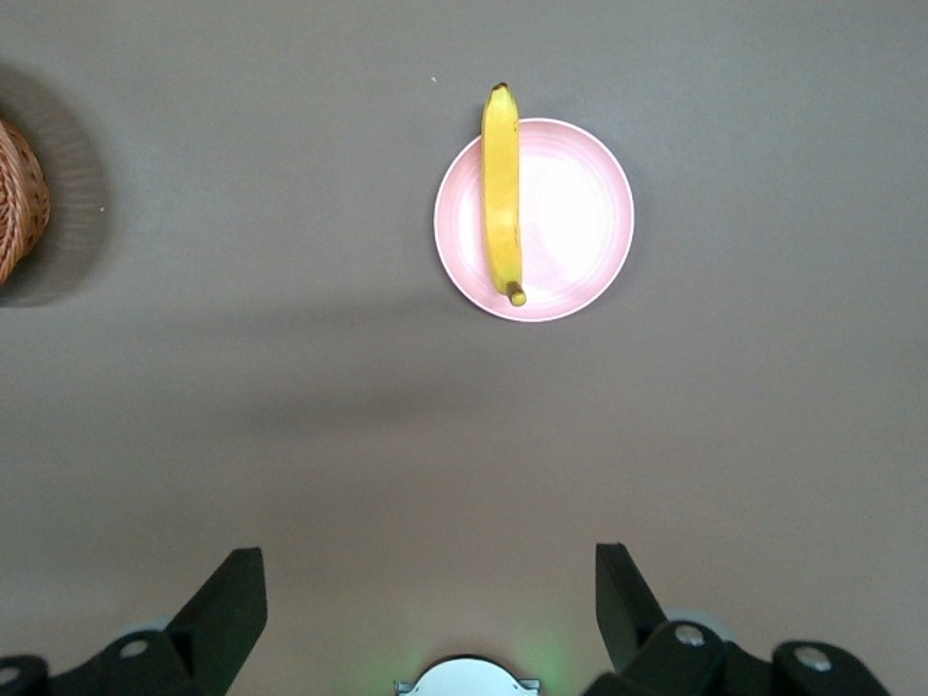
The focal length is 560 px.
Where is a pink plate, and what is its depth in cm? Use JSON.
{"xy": [574, 202], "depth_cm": 55.9}
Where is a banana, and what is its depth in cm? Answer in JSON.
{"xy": [500, 112], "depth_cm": 49.1}
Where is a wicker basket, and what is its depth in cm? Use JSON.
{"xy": [23, 192], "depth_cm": 52.2}
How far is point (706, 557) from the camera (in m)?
0.66
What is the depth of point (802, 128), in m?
0.54
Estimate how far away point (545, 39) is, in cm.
53.1
